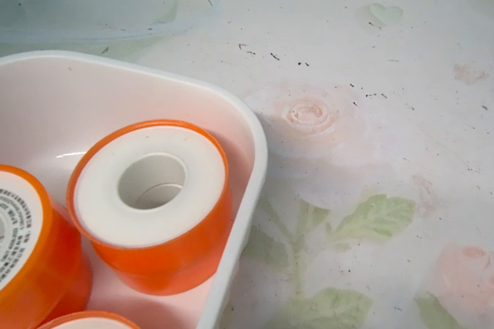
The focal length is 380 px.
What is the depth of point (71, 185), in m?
0.17
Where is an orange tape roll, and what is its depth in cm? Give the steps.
Position in the image: (150, 180)
Opposite edges: (140, 123), (160, 294)
Apparent size = √((160 − 140)² + (294 − 123)²) = 172 px
Physical size ≈ 8.4 cm
Depth = focal length × physical size ÷ apparent size = 380 × 8.4 ÷ 172 = 18.6 cm
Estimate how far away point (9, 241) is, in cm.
15.6
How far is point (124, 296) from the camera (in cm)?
19.7
